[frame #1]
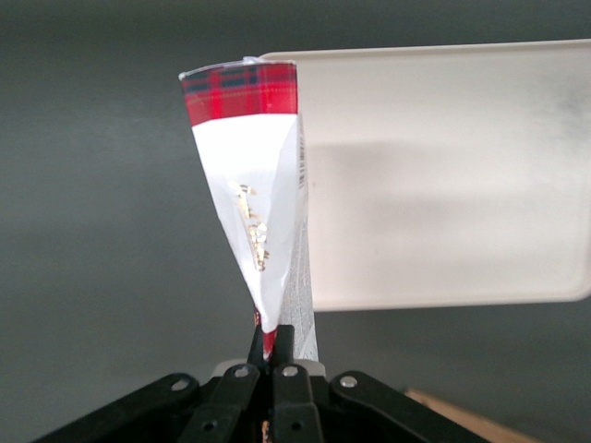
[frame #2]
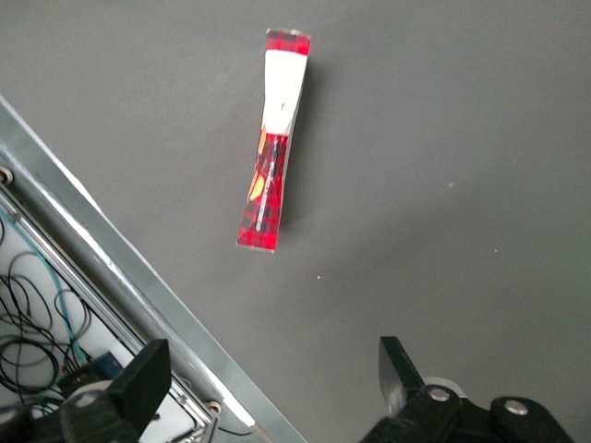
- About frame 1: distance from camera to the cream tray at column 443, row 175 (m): 0.372
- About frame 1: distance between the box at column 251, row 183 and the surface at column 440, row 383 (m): 0.402
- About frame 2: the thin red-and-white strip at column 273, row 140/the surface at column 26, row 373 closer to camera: thin red-and-white strip at column 273, row 140
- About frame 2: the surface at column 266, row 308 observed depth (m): 0.505
